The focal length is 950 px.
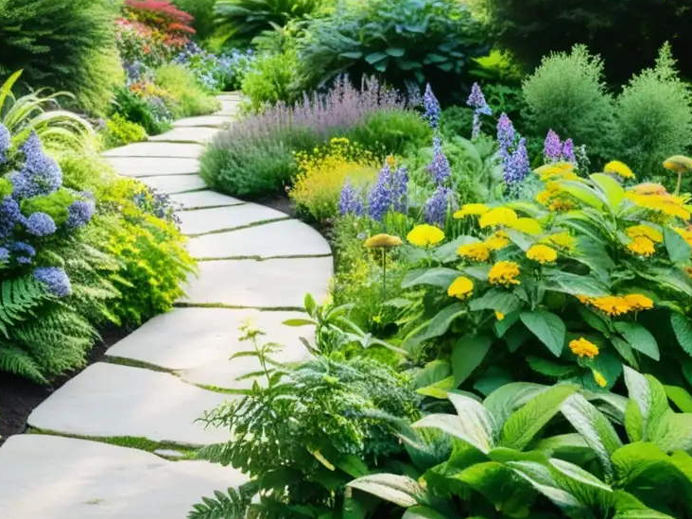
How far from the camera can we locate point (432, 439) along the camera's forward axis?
248 cm

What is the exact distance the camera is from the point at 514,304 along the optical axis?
2810mm

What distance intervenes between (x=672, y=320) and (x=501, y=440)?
0.86 meters

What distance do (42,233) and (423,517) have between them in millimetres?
2074

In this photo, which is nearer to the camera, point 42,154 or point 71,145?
point 42,154

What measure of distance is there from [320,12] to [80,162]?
292 inches

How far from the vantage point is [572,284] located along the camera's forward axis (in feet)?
9.31

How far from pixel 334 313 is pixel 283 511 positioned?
69 cm

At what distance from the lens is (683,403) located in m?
2.67

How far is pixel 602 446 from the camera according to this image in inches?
88.0

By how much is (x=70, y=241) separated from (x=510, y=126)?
2.11 metres

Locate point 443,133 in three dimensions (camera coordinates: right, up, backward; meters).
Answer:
(0.71, 0.91, -6.98)

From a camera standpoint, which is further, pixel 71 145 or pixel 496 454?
pixel 71 145

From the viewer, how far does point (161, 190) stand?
6.64 metres

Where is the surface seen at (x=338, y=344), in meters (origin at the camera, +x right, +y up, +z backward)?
(-0.02, -0.25, -2.83)

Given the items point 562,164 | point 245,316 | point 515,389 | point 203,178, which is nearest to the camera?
point 515,389

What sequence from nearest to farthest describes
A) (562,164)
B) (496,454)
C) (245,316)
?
(496,454) → (562,164) → (245,316)

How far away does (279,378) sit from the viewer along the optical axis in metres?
2.57

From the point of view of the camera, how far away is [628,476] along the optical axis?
216cm

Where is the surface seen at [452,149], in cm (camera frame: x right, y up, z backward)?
(64, 66, -584)

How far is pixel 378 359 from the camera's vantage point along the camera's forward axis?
3.16 metres

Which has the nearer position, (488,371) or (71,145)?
(488,371)

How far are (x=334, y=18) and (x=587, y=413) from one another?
7.21 m
